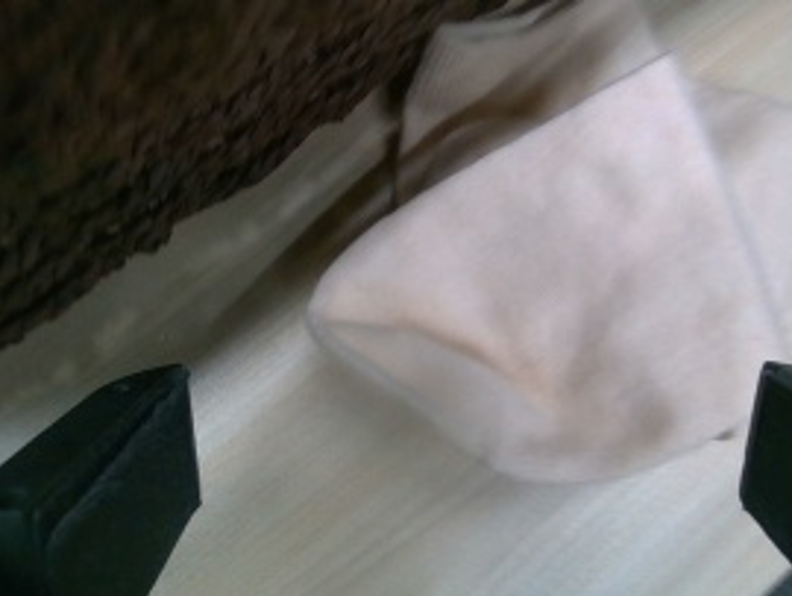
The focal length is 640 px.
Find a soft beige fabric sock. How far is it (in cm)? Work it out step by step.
Location: (552, 303)
Edge pixels: (404, 160), (781, 338)
Apparent size = √((781 − 404)² + (338 − 160)²) = 417 px
Physical size ≈ 9.8 cm
Distance = focal length × physical size / apparent size = 640 × 9.8 / 417 = 15.0 cm
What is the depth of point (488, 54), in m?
0.169
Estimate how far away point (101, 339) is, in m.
0.150
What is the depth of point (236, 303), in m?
0.156
